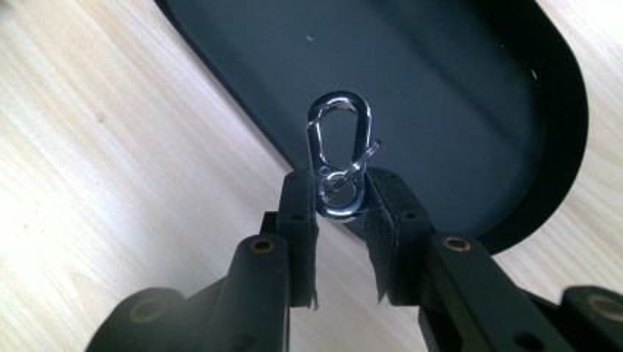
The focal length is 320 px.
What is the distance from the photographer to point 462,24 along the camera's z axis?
19.5 centimetres

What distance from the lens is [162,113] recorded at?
7.84 inches

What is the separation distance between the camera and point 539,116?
0.196m

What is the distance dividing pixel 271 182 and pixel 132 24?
0.133 meters

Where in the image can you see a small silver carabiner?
(338,154)

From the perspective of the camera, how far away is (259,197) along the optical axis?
0.199 m

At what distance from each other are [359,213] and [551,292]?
0.177m

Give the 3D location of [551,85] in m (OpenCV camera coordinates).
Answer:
(0.142, -0.053, 0.187)

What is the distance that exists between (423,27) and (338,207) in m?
0.151

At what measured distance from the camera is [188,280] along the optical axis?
199mm

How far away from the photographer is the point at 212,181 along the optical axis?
199 millimetres

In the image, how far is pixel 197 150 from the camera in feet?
0.653

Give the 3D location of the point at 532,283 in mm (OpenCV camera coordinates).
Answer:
(139, 68, 198)

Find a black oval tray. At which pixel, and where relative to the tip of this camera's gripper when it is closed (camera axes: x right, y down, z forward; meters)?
[469,81], offset (0.089, -0.065, 0.084)

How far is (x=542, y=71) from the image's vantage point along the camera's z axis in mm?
188

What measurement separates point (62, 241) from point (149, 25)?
146mm
